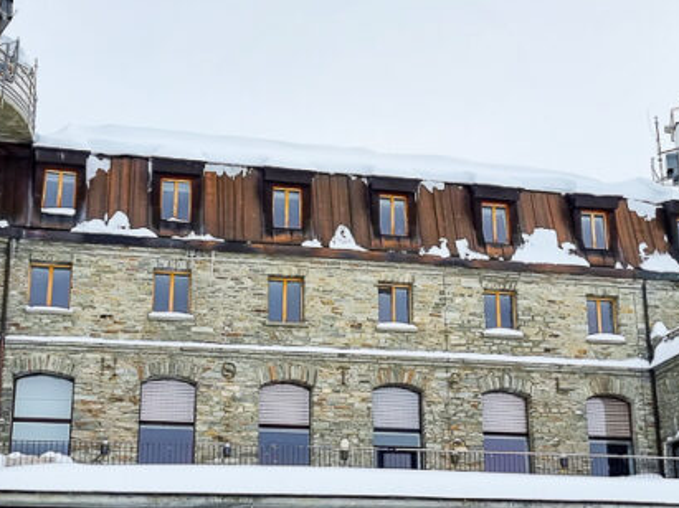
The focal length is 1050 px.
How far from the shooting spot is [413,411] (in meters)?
25.6

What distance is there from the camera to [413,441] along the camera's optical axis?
25.4 meters

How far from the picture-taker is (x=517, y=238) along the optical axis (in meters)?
28.0

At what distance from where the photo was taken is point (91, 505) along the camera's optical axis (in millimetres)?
19854

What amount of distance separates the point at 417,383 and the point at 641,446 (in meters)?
6.06

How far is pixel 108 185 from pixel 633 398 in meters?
14.4

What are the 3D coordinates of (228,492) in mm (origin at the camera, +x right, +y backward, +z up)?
(-2129, -19844, -4607)

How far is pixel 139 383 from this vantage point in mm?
24319

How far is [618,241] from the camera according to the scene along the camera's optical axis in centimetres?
2851

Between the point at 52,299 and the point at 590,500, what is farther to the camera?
the point at 52,299

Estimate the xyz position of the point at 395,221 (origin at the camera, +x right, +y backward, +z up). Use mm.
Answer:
(1481, -27590, 804)

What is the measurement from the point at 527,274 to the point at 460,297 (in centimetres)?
201

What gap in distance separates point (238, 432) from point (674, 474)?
10863 mm

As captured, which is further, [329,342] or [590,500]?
[329,342]

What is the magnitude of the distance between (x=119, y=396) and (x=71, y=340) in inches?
67.3

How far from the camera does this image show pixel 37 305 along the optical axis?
24.7m

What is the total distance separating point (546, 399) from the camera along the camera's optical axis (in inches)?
1028

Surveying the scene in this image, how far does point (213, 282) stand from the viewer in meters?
25.6

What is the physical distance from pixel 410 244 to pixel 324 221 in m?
2.29

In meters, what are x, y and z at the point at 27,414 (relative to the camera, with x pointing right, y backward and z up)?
(-7.13, -23.79, -3.70)
